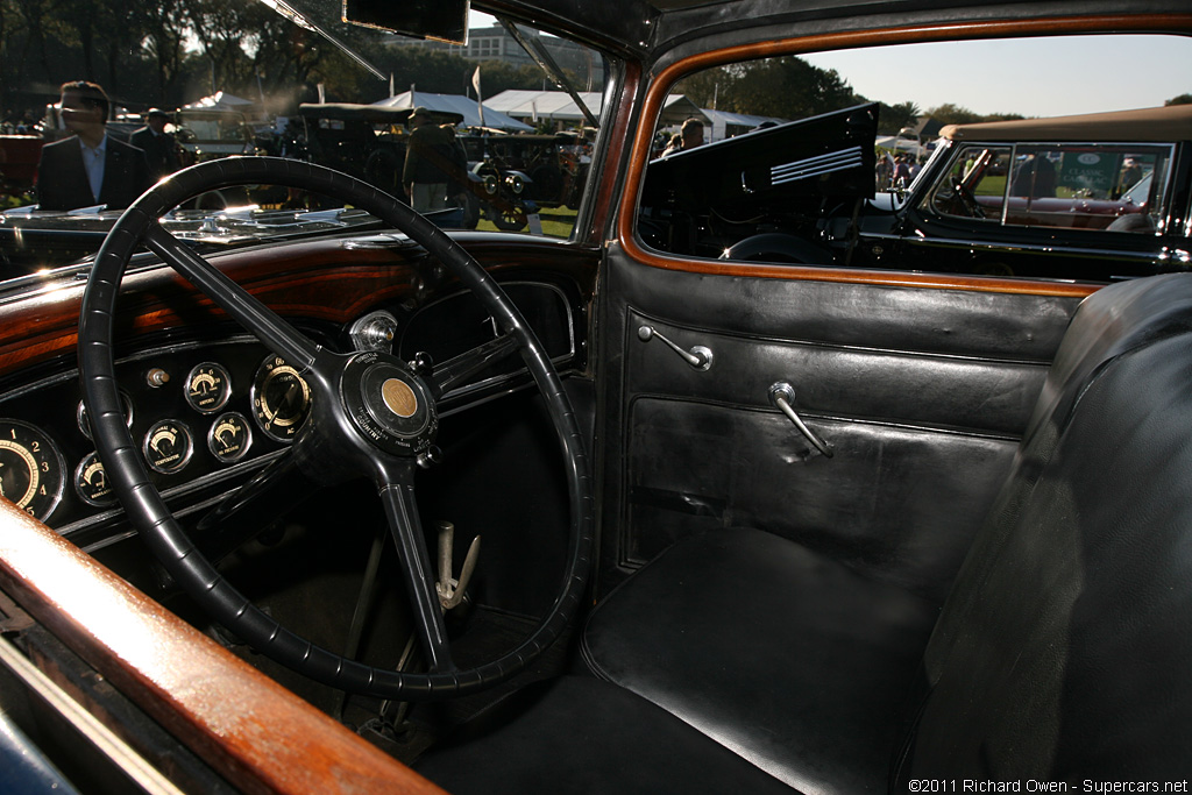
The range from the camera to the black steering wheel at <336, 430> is 79 cm.
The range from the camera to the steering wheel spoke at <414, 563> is 79 cm.
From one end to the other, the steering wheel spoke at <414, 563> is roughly 16 cm.
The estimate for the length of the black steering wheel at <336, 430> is 44 cm.
